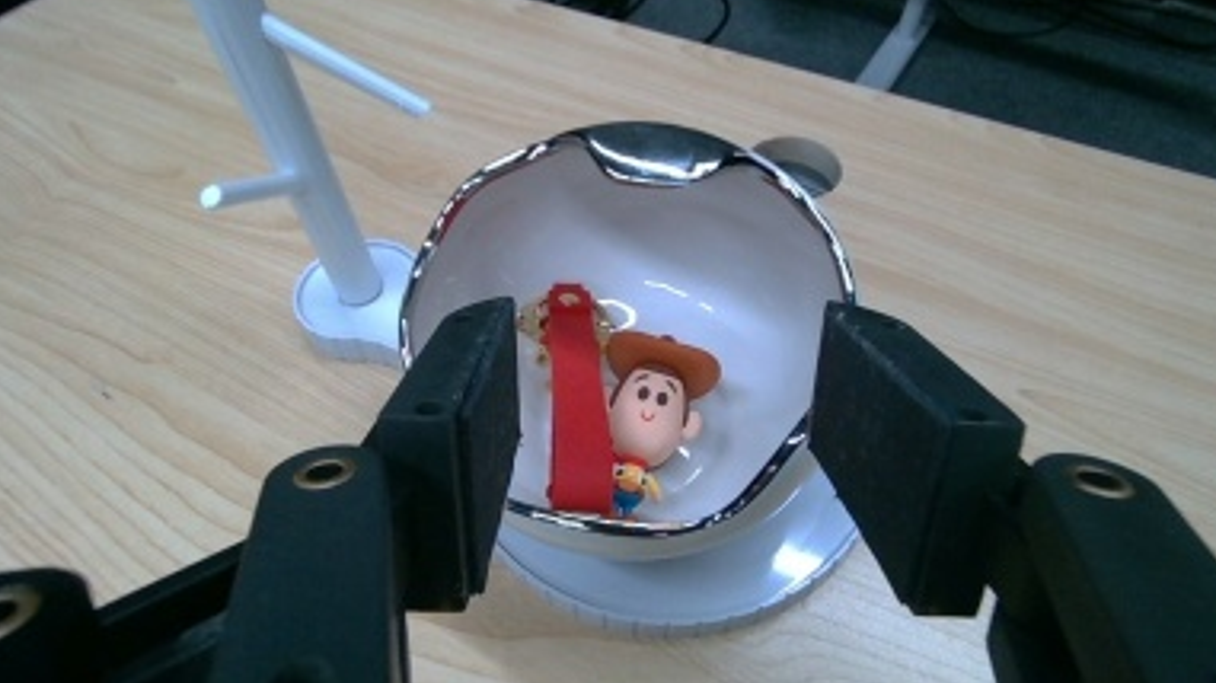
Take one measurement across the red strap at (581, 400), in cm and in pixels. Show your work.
Real span ≈ 1.6 cm
Edges: (554, 402), (605, 399)
Span in the image = √((605 − 554)² + (402 − 399)²) = 51 px
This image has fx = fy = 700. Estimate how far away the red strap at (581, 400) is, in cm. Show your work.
Distance from the camera = focal length × real span / span in the image = 700 × 1.6 / 51 = 22.0 cm
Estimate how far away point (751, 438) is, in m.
0.238
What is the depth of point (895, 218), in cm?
34.0
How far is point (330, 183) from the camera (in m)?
0.255
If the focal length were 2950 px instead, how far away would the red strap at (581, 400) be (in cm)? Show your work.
Distance from the camera = focal length × real span / span in the image = 2950 × 1.6 / 51 = 92.5 cm
